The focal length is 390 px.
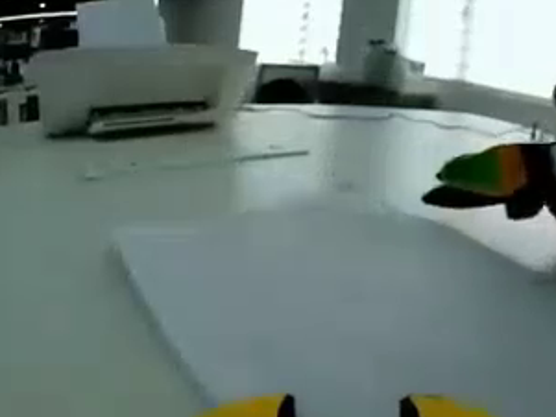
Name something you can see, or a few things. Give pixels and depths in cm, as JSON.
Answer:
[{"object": "white printer", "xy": [141, 78], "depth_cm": 65.0}, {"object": "thin loose sheet", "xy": [381, 309], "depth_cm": 18.2}]

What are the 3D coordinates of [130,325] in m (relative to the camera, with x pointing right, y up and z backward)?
(-0.068, -0.051, -0.161)

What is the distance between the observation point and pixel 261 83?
271.4cm

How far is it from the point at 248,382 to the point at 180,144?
0.449 metres

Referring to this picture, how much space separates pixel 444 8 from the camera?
2.377m

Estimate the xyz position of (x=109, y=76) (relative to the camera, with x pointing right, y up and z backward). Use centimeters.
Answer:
(-29.9, 22.6, -60.8)

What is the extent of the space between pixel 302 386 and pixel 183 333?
57 millimetres

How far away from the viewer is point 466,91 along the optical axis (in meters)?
2.352

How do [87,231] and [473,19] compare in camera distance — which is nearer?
[87,231]

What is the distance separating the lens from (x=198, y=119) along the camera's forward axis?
646 mm

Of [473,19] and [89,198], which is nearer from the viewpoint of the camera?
[89,198]

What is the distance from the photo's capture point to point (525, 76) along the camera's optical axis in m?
2.000

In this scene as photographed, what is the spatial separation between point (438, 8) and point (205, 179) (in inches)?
109.10

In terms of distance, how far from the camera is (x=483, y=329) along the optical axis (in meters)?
0.161

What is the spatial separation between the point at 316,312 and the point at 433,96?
8.556 feet

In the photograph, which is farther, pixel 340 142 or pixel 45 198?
pixel 340 142

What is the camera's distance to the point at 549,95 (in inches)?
74.57

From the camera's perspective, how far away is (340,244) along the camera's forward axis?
25.2 centimetres
